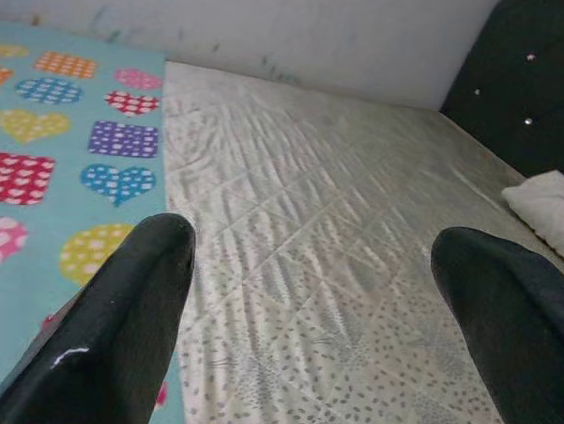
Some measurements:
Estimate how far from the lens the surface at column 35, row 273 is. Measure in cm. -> It's 50.3 centimetres away.
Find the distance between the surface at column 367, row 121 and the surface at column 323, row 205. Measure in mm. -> approx 653 millimetres
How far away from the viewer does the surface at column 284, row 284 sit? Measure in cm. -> The camera is 59.8 centimetres from the surface at column 284, row 284.
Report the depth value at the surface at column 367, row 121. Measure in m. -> Its depth is about 1.346 metres.
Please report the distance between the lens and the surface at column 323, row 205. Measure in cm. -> The camera is 81.0 centimetres from the surface at column 323, row 205.
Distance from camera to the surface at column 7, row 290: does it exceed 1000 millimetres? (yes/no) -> no
